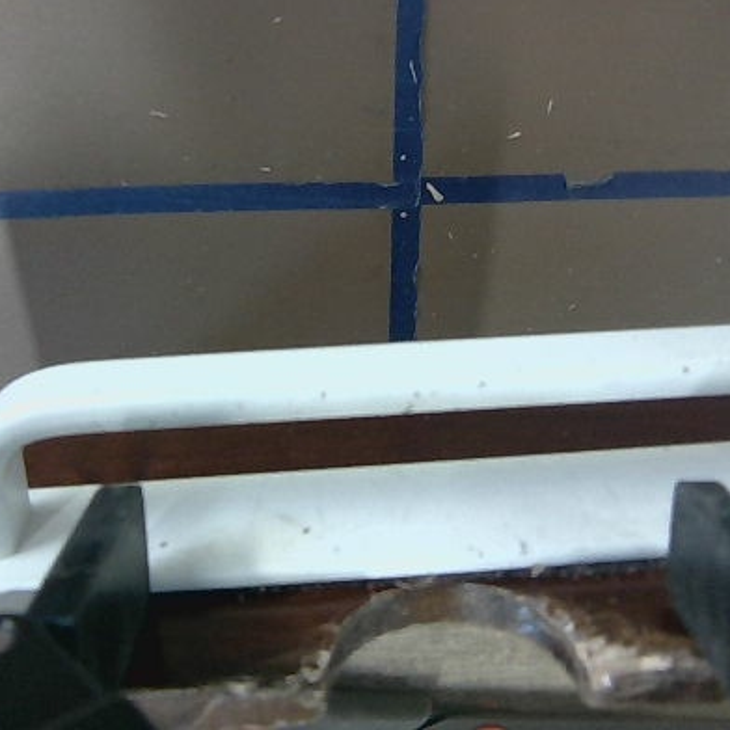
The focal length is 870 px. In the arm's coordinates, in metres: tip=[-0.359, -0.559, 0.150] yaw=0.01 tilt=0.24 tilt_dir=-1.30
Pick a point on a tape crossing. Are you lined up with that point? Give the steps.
Tape crossing: pixel (406, 190)
Spot straight below the gripper: (356, 205)
Gap right in the image ≈ 0.017 m
Gap up in the image ≈ 0.005 m
Image right, in the arm's axes = (cos(yaw), sin(yaw)) = (cos(0.01), sin(0.01)) = (1.000, 0.010)
Image up, in the arm's axes = (-sin(yaw), cos(yaw)) = (-0.010, 1.000)
Move = gap right * image right + gap up * image up = 0.017 * (1.000, 0.010) + 0.005 * (-0.010, 1.000) = (0.017, 0.005) m
New position = tip + move = (-0.359, -0.559) + (0.017, 0.005) = (-0.342, -0.554) m
Distance to move = sqrt(0.017^2 + 0.005^2) = 0.018 m
Lined up (within 0.02 m)? 0.018 < 0.02, so yes
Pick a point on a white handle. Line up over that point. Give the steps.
White handle: pixel (421, 375)
Spot straight below the gripper: (356, 205)
Gap right in the image ≈ 0.002 m
Gap up in the image ≈ 0.024 m, ignoring height (the point only appears below the landing spot because of the viewpoint)
Image right, in the arm's axes = (cos(yaw), sin(yaw)) = (cos(0.01), sin(0.01)) = (1.000, 0.010)
Image up, in the arm's axes = (-sin(yaw), cos(yaw)) = (-0.010, 1.000)
Move = gap right * image right + gap up * image up = 0.002 * (1.000, 0.010) + 0.024 * (-0.010, 1.000) = (0.002, 0.024) m
New position = tip + move = (-0.359, -0.559) + (0.002, 0.024) = (-0.357, -0.535) m
Distance to move = sqrt(0.002^2 + 0.024^2) = 0.024 m
Lined up before moving (within 0.02 m)? 0.024 >= 0.02, so no
